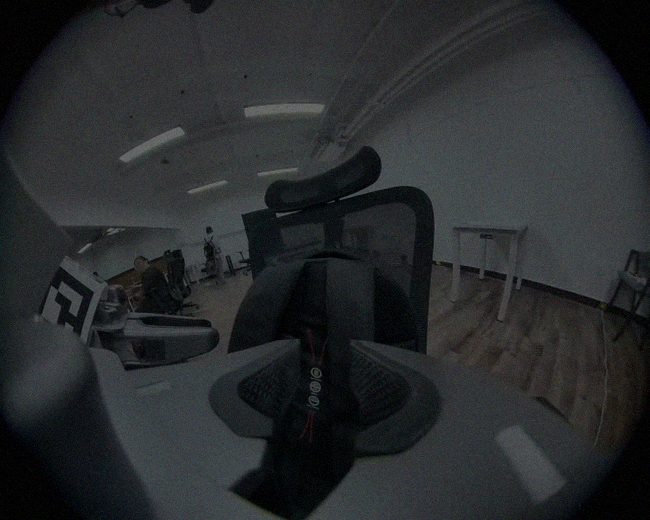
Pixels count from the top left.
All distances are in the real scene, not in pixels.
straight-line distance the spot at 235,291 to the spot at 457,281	3.76 meters
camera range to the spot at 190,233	4.22 meters
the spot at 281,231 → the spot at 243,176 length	5.42 meters
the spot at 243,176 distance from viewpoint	4.36 meters
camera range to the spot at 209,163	3.23 meters
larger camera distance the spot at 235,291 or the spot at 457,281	the spot at 235,291
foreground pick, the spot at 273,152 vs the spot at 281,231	the spot at 281,231
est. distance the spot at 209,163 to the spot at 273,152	1.87 meters
